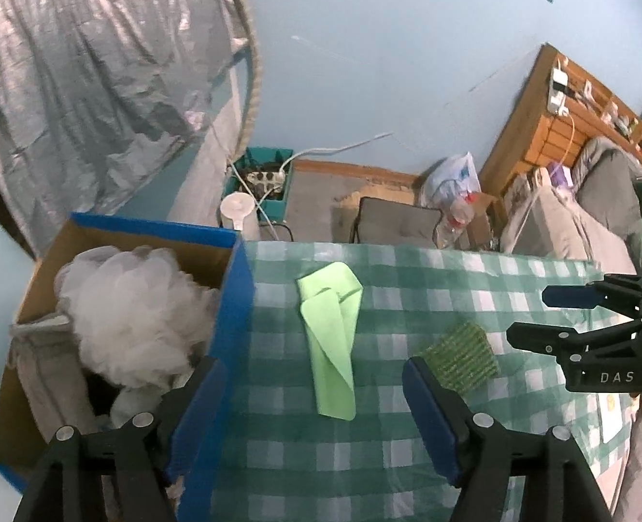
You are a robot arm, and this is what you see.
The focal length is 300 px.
the surface at <274, 464> to the grey cushion at <399, 222> dist:
34.1 inches
light green cloth pixel:
<332, 337>
line length the surface at <400, 143> to the plastic bag at <453, 183>:
12.0 inches
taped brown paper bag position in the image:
no taped brown paper bag visible
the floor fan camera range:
no floor fan visible
Euclidean the surface at <114, 343>–the surface at <100, 318>:
0.9 inches
